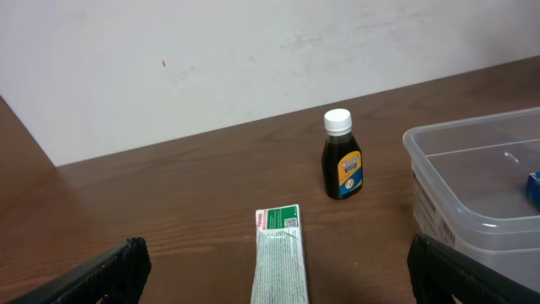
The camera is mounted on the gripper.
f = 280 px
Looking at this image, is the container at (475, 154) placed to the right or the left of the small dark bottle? right
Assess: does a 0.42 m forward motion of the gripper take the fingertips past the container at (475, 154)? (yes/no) yes
